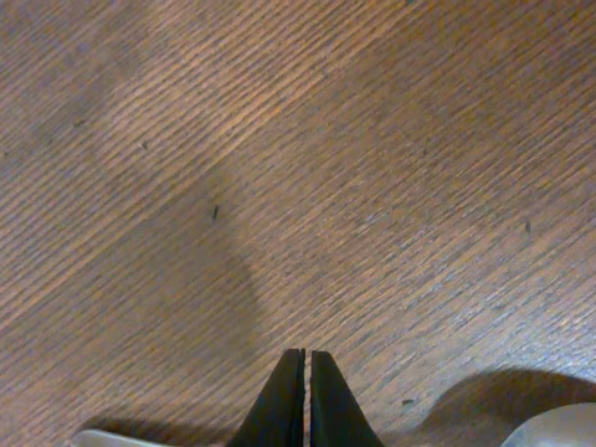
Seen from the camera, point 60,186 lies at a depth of 14 cm.
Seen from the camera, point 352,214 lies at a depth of 13 cm.
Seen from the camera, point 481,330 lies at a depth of 12 cm.
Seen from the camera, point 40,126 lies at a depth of 14 cm.
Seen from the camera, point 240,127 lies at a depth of 14 cm.
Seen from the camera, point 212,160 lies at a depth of 14 cm.
